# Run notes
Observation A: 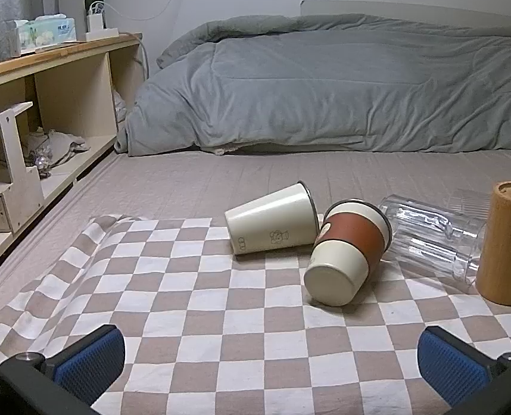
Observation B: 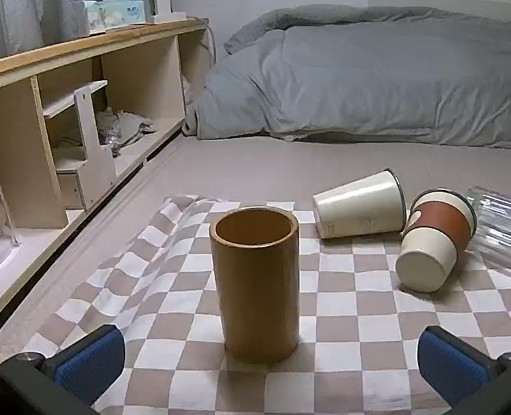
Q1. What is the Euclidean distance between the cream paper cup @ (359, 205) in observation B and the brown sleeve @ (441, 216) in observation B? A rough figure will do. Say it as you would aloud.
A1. One hundred seven millimetres.

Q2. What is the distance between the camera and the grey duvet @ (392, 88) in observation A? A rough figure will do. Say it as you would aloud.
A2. One thousand one hundred seventy-six millimetres.

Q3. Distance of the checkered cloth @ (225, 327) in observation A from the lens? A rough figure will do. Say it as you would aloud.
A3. Four hundred thirty-three millimetres.

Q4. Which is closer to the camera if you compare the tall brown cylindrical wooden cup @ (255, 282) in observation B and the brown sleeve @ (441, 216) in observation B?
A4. The tall brown cylindrical wooden cup.

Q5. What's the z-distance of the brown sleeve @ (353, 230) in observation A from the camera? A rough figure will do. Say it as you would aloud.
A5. Four hundred sixty-four millimetres.

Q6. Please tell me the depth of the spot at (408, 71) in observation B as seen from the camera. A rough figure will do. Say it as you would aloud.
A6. One thousand one hundred forty-eight millimetres.

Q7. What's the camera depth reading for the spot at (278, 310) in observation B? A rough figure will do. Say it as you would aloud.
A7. Three hundred fifty-four millimetres.

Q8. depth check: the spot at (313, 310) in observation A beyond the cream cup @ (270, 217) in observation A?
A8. No.

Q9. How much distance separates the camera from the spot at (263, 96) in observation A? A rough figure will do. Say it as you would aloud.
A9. One thousand one hundred sixty-one millimetres.

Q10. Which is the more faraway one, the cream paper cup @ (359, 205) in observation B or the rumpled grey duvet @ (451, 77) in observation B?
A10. The rumpled grey duvet.

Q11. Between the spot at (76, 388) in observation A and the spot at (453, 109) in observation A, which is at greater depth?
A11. The spot at (453, 109) in observation A.

